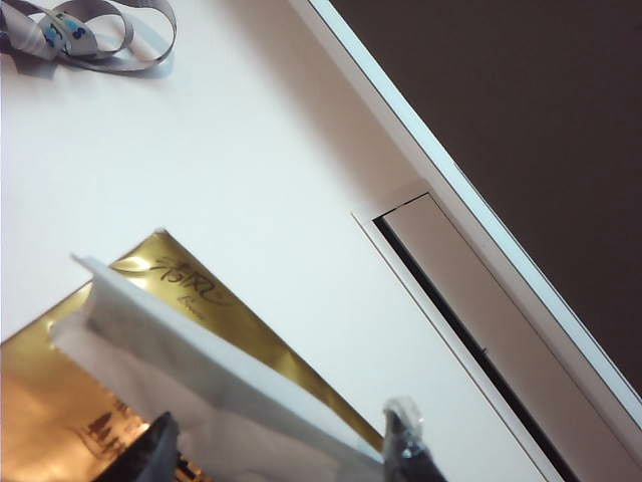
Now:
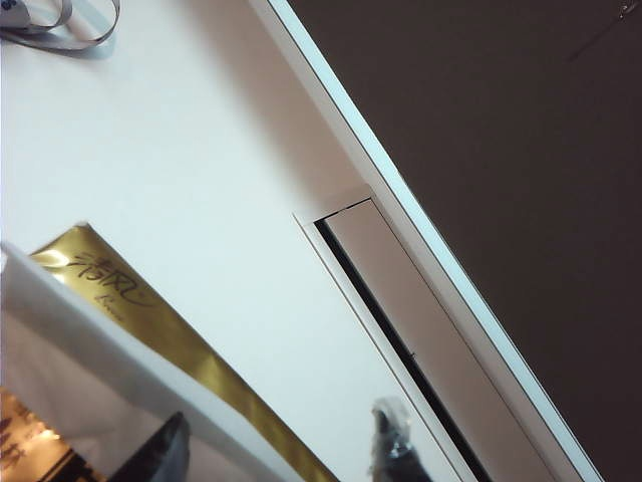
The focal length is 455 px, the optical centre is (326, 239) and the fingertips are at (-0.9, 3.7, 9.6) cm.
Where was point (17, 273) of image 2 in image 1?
[100, 287]
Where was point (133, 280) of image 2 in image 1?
[211, 281]
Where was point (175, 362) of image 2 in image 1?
[256, 355]
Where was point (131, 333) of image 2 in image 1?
[213, 331]
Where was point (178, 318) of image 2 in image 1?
[253, 317]
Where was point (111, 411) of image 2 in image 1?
[202, 404]
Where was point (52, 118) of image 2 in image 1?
[123, 137]
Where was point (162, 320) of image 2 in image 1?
[239, 319]
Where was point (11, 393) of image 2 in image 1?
[109, 389]
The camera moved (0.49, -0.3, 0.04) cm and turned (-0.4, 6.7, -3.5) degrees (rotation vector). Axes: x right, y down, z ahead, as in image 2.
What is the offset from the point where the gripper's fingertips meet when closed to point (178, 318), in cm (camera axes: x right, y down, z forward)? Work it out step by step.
Match in image 1: (253, 317)
Lens distortion: small
Corrected for the turn = (253, 317) rotated by (0.4, -6.7, 3.5) degrees = (193, 309)
Shift in x = 193 - 178 = 15 px
Pixels from centre = 193 - 326 = -133 px
Depth = (focal length * move right - pixels from centre * move ahead) / shift = (455 * 0.49 - (-133) * 0.04) / 15 = (222.95 - (-5.32)) / 15 = 228.27 / 15 = 15.2 cm
Right of the camera = (x - centre x) * depth / focal length = (178 - 326) * 15.2 / 455 = -4.9 cm
Down from the camera = (y - centre y) * depth / focal length = (318 - 239) * 15.2 / 455 = 2.6 cm
Offset = (right, down, depth) - fingertips = (-4.9, 2.6, 15.2) - (-0.9, 3.7, 9.6) = (-4.0, -1.1, 5.6) cm
Would closing now pinch that exact spot? no
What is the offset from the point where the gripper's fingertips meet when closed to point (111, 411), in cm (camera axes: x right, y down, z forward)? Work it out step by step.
Match in image 1: (202, 404)
Lens distortion: small
Corrected for the turn = (202, 404) rotated by (0.4, -6.7, 3.5) degrees = (133, 397)
Shift in x = 133 - 111 = 22 px
Pixels from centre = 133 - 326 = -193 px
Depth = (focal length * move right - pixels from centre * move ahead) / shift = (455 * 0.49 - (-193) * 0.04) / 22 = (222.95 - (-7.72)) / 22 = 230.67 / 22 = 10.5 cm
Right of the camera = (x - centre x) * depth / focal length = (111 - 326) * 10.5 / 455 = -5.0 cm
Down from the camera = (y - centre y) * depth / focal length = (411 - 239) * 10.5 / 455 = 4.0 cm
Offset = (right, down, depth) - fingertips = (-5.0, 4.0, 10.5) - (-0.9, 3.7, 9.6) = (-4.1, 0.3, 0.9) cm
Would closing now pinch that exact spot? maybe
